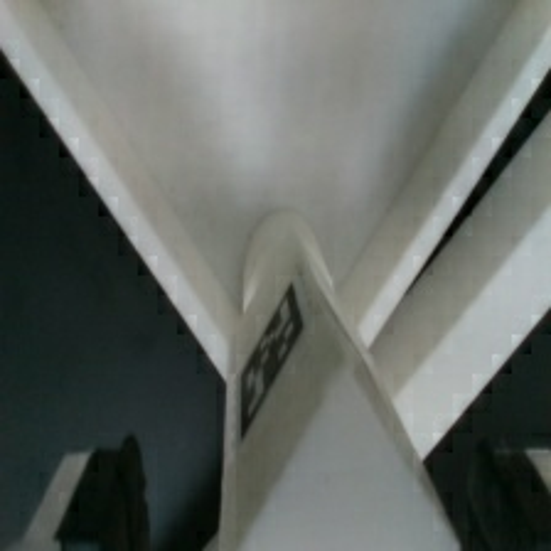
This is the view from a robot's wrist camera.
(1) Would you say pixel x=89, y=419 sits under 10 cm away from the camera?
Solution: no
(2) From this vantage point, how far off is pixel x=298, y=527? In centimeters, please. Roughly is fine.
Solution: I'd estimate 7 cm.
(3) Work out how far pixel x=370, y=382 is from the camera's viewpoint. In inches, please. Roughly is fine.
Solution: 3 in or so.
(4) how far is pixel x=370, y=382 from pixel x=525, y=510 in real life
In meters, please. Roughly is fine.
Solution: 0.03 m or so.
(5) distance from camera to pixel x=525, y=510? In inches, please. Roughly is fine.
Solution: About 3 in from the camera.
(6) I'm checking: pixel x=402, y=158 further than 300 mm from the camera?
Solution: no
